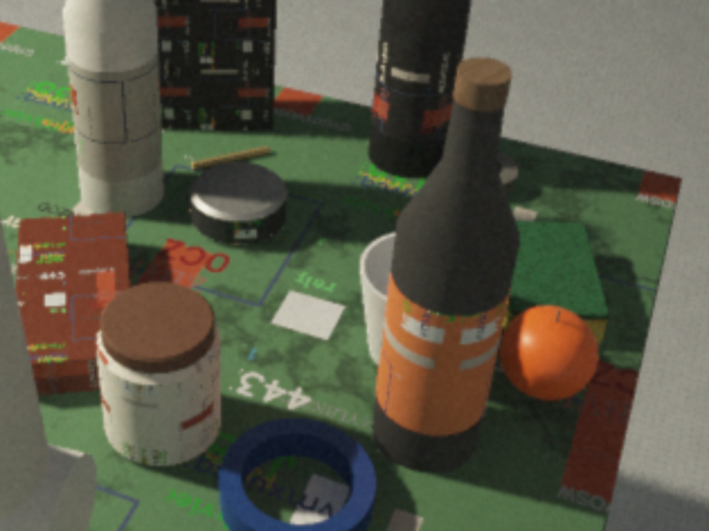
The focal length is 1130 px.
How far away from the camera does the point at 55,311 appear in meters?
0.850

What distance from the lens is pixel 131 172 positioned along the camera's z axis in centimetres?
96.8

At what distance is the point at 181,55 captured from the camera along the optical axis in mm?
1053

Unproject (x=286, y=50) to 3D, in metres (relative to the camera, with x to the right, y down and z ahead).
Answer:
(-0.170, -0.540, 2.835)

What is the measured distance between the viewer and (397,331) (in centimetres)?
74.1

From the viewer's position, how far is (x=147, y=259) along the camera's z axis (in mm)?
956

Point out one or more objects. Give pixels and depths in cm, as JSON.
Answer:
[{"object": "box", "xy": [210, 1], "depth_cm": 101.9}, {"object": "bottle", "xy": [113, 61], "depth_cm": 89.4}, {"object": "jar", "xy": [160, 374], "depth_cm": 73.1}]

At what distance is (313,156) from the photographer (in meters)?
1.088

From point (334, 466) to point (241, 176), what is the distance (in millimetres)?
307

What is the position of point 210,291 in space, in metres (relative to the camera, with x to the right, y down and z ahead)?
(-0.119, 0.021, 0.932)

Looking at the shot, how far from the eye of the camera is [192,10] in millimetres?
1024

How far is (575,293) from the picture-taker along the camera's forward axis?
3.001 feet

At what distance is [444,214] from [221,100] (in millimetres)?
467
